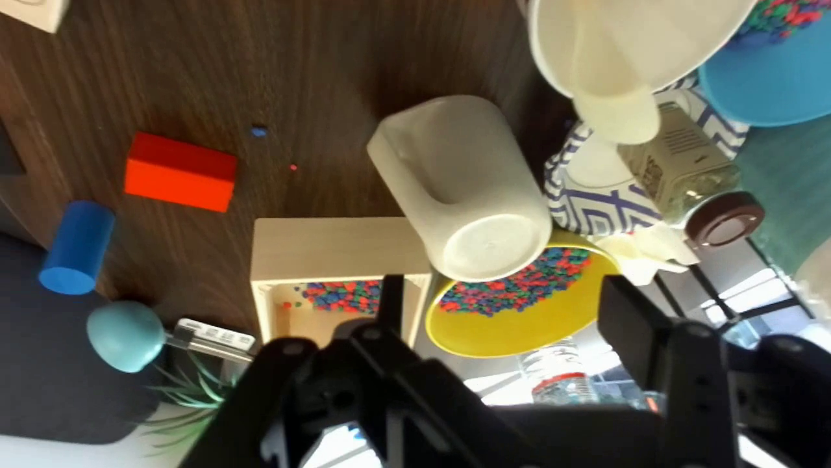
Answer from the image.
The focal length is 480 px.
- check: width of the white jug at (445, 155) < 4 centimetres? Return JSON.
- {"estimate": false}
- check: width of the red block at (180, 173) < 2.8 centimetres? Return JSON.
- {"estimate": false}
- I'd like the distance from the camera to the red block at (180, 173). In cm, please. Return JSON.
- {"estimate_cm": 30.4}
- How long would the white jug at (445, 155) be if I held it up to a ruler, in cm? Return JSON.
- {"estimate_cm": 12.7}
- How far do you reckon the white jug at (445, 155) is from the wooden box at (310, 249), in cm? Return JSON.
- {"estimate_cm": 14.3}
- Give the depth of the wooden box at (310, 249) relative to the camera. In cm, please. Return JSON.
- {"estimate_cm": 37.3}
